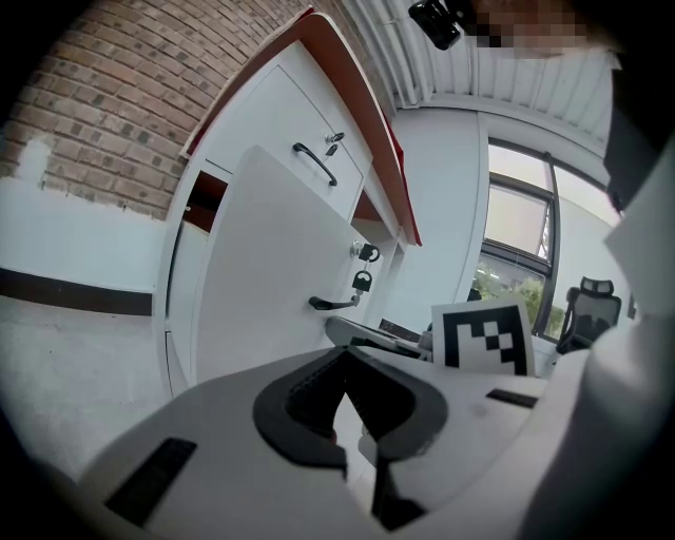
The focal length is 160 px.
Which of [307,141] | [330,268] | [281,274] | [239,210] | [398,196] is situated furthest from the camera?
[398,196]

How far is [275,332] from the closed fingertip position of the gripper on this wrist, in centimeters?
7.0

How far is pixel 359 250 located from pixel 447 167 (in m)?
1.783

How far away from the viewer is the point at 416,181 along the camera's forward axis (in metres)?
1.375

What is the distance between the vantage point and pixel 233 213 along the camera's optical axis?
0.298 ft

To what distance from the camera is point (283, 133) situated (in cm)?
17.5

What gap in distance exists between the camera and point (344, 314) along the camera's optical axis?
22.5 cm

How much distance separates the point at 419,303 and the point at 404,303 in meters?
0.123

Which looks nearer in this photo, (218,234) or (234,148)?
(218,234)

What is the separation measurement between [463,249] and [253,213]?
1.489 metres

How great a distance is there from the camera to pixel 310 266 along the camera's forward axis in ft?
0.456

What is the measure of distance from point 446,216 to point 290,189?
1.525m

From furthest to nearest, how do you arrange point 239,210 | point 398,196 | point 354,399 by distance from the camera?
point 398,196
point 239,210
point 354,399

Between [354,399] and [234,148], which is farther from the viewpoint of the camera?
[234,148]

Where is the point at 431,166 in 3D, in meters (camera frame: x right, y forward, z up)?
(0.920, 1.315, 1.057)

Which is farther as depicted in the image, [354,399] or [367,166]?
[367,166]

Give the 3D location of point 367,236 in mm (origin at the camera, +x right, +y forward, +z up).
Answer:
(156, 910, 196)

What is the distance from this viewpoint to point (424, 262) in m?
1.261

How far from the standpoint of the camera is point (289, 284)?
13.0 centimetres

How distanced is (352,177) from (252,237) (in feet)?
1.045

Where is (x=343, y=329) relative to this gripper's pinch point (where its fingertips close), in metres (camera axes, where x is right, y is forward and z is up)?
(-0.005, 0.051, -0.009)

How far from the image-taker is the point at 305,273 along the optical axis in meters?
0.138

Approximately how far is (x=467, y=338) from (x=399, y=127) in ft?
7.979

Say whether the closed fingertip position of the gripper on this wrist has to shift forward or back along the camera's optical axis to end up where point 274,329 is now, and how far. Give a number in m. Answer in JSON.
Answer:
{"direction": "forward", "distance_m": 0.021}

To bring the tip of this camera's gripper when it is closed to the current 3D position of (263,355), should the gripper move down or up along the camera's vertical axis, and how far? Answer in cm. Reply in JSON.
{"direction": "down", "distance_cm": 2.6}

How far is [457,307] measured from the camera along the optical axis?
105 mm

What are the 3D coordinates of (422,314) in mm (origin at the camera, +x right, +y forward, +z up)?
(672, 1207, -368)
